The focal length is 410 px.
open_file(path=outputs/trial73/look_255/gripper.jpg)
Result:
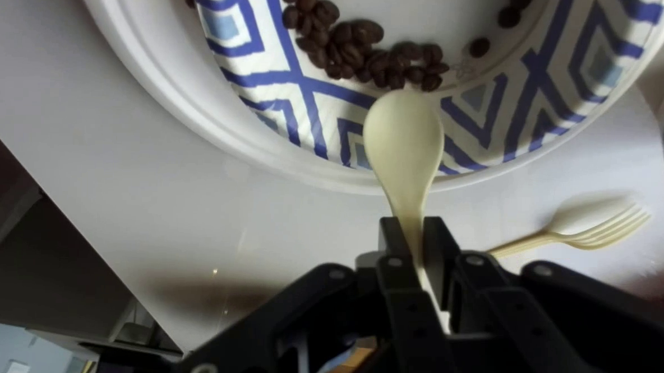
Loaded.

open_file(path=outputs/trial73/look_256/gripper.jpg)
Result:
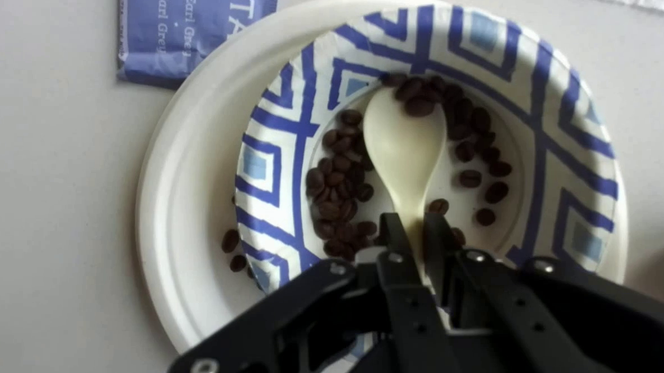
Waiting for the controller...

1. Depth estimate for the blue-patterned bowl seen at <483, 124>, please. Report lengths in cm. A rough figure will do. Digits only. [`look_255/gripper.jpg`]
17
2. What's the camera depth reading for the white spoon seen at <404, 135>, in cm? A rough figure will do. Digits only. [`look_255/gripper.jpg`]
17
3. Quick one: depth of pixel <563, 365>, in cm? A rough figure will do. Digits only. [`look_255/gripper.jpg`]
7
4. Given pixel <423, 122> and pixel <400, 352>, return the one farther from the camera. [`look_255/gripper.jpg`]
pixel <423, 122>
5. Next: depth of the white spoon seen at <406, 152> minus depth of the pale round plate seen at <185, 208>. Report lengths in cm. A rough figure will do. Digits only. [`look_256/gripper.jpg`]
-3
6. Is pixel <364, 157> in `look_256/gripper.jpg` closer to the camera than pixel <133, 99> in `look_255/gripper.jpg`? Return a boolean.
true
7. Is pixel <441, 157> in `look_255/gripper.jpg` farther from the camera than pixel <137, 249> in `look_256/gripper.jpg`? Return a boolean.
false
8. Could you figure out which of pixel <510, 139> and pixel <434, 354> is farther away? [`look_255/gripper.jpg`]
pixel <510, 139>
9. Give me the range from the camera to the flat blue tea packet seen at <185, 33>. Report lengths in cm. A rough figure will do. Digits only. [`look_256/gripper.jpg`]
20
